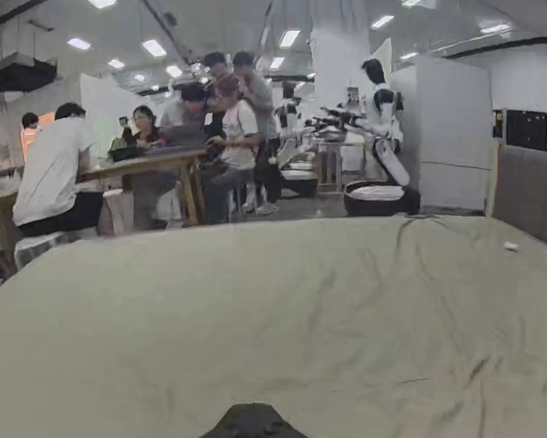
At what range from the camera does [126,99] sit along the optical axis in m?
6.84

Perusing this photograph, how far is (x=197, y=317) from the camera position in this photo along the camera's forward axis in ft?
1.65

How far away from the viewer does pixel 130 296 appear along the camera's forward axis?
1.928 feet

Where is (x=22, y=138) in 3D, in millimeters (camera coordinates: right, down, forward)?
(-5797, -2296, 5211)

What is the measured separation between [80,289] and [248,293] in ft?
1.46

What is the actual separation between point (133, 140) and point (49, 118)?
5.57m

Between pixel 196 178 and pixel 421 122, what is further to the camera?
pixel 421 122

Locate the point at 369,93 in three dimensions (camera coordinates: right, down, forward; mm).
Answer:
(872, -1164, 2488)

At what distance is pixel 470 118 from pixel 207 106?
2816 mm

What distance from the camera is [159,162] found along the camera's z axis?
67.38 inches

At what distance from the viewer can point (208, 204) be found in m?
2.18

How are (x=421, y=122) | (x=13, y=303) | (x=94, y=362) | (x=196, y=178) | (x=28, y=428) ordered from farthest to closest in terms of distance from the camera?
(x=421, y=122)
(x=196, y=178)
(x=13, y=303)
(x=94, y=362)
(x=28, y=428)

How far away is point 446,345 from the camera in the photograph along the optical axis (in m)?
0.39

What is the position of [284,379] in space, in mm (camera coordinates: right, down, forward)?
(17, 210, 349)

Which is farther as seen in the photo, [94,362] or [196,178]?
[196,178]

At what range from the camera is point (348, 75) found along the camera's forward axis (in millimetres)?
5472

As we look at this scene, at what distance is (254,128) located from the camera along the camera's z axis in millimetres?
2265

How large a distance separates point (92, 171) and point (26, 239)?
0.59 meters

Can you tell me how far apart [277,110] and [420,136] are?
173.4 centimetres

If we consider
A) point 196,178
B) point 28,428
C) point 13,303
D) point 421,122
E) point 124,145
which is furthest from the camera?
point 421,122

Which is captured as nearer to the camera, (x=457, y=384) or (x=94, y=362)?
(x=457, y=384)

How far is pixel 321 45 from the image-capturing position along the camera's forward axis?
538.9 centimetres

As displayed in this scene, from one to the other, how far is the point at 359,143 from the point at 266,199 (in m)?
1.51
